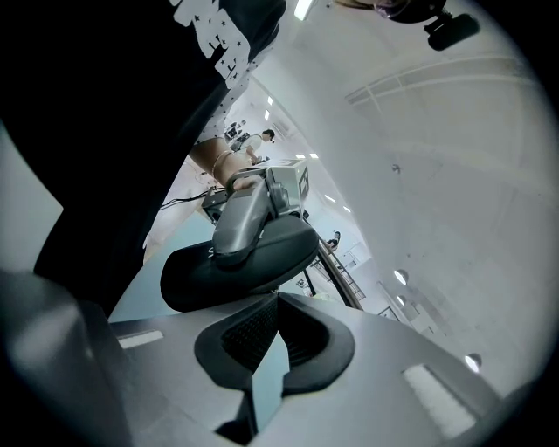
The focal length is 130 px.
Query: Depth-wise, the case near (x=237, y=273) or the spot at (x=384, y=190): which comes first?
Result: the case near (x=237, y=273)
